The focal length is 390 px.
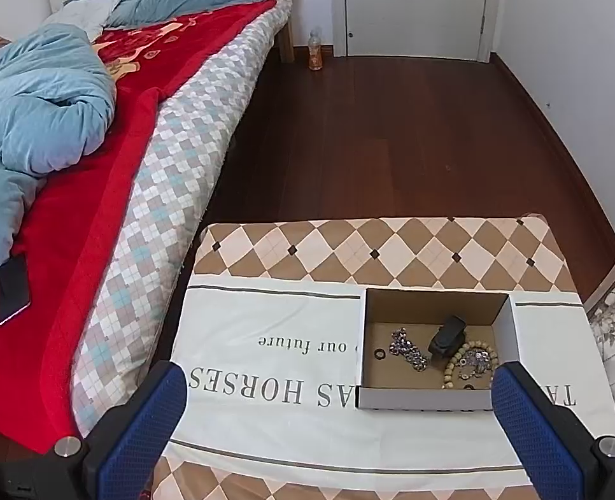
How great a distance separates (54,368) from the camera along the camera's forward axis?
0.419 metres

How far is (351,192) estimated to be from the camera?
131.0 centimetres

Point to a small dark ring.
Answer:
[379, 354]

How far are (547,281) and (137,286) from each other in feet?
2.004

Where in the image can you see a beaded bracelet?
(457, 362)

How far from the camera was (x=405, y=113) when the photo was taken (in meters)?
1.624

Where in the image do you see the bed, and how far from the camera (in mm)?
(90, 152), 704 mm

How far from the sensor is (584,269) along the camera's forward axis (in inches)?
39.99

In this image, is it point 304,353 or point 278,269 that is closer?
point 304,353

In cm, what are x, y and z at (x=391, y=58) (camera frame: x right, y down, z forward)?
(47.3, -111.0, 204.0)

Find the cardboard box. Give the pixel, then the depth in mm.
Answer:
(517,330), 381 mm

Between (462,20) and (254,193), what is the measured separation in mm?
1583

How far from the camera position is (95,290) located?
51.5 centimetres

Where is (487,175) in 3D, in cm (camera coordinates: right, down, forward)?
(66.3, -27.8, 131.9)

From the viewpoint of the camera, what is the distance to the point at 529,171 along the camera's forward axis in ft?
4.345

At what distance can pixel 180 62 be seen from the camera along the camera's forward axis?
1.025 m

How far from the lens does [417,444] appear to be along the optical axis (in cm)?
38.0

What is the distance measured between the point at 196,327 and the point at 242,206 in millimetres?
847

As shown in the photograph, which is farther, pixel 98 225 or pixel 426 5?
pixel 426 5

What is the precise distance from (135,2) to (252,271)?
179.6cm

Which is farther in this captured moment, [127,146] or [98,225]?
[127,146]
